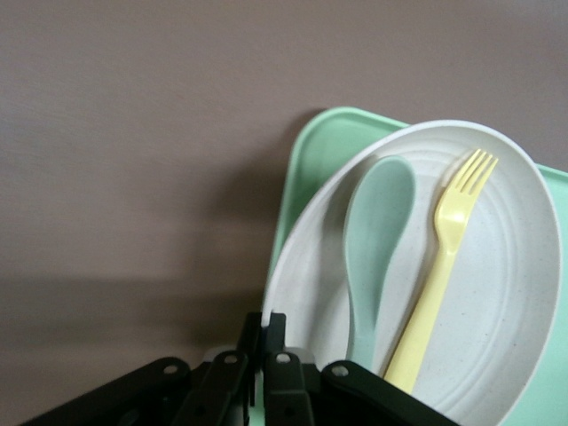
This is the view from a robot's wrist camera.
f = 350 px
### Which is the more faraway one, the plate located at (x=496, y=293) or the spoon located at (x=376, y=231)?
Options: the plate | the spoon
the plate

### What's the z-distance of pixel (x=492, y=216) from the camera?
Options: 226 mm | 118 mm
226 mm

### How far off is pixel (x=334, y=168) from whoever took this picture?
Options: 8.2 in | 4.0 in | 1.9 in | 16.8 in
8.2 in

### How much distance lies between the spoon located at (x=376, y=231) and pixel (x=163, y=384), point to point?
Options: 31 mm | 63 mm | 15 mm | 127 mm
127 mm

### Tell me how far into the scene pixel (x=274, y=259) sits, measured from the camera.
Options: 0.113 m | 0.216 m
0.216 m

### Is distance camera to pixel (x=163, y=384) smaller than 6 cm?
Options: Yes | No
No

